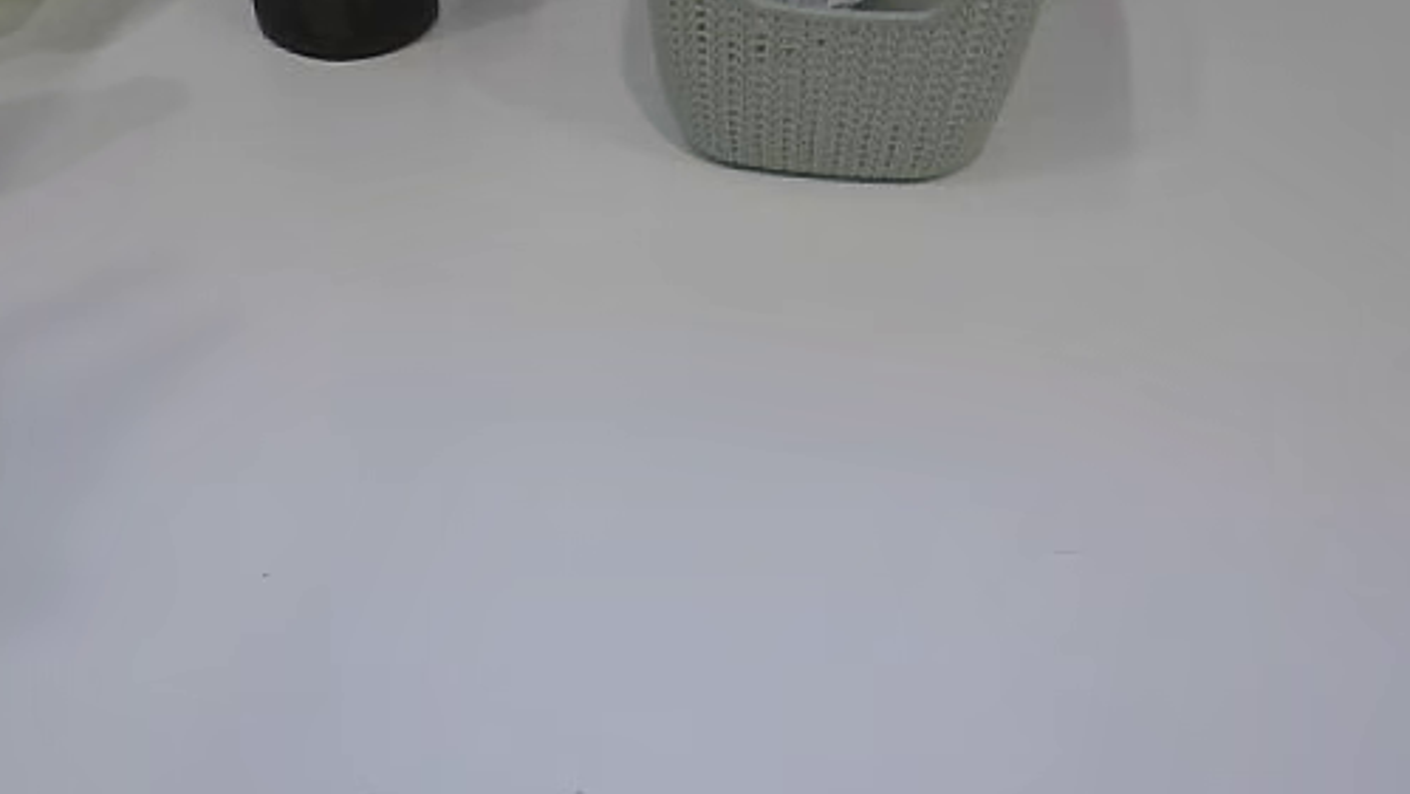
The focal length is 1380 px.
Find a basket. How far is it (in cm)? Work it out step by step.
Position in the image: (846, 69)
Edges: (656, 62), (1021, 62)
Apparent size = 1021 − 656 = 365 px
Real size ≈ 13.4 cm
Distance = focal length × real size ÷ apparent size = 1380 × 13.4 ÷ 365 = 50.7 cm
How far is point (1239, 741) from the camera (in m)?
0.39
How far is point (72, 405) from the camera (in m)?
0.46
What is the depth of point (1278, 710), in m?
0.39
